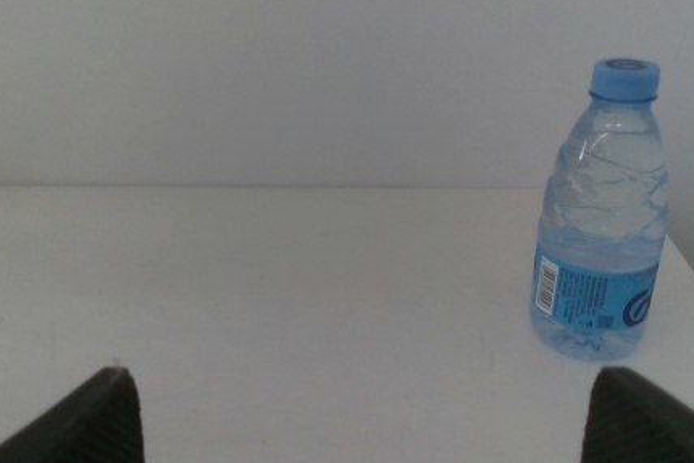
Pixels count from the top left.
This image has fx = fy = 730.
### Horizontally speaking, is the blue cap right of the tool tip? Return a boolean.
true

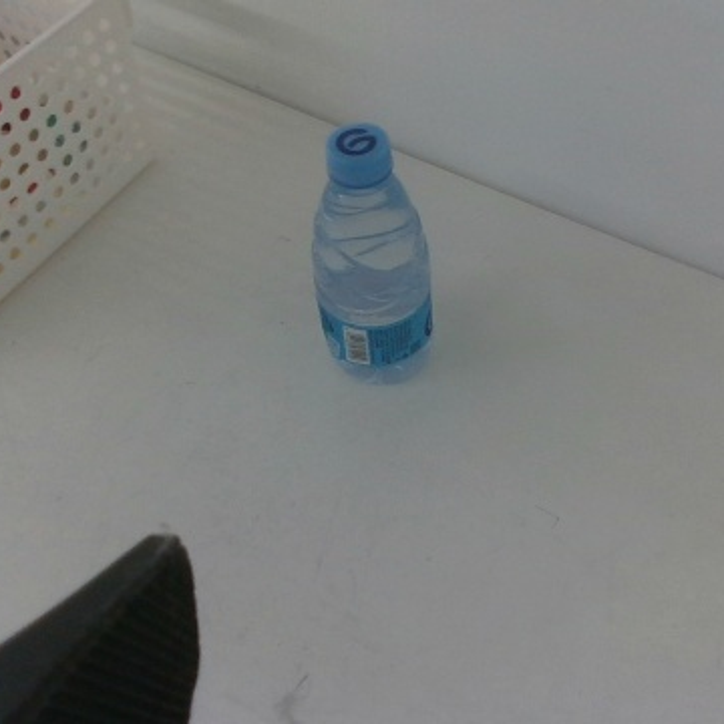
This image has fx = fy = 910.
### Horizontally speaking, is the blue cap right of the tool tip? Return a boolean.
false

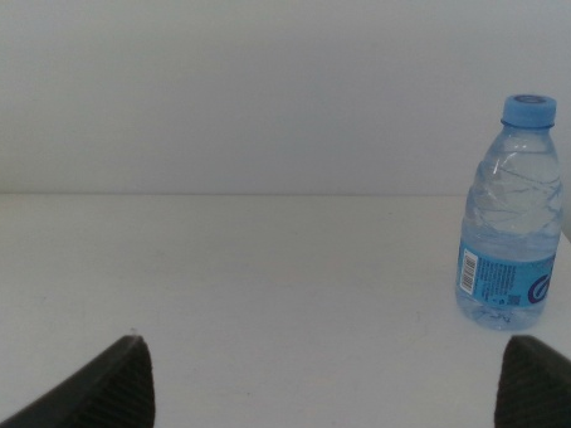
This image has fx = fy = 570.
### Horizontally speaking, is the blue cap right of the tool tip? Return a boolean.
true

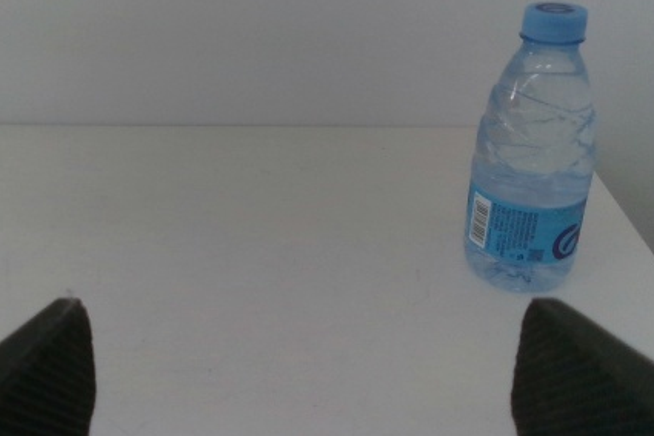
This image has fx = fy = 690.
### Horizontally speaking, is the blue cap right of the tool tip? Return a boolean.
true

